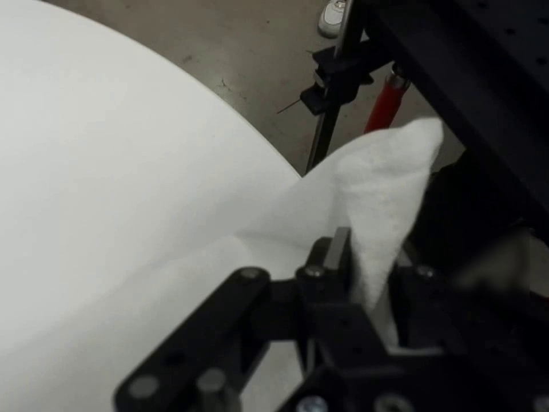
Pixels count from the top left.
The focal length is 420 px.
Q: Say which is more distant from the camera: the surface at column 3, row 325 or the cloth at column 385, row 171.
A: the surface at column 3, row 325
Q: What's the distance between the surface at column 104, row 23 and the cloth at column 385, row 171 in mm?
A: ~1559 mm
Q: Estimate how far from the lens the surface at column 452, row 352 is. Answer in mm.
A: ~98 mm
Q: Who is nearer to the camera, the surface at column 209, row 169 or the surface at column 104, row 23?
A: the surface at column 209, row 169
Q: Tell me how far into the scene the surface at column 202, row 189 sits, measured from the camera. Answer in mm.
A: ~261 mm
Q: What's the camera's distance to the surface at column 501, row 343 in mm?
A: ~90 mm
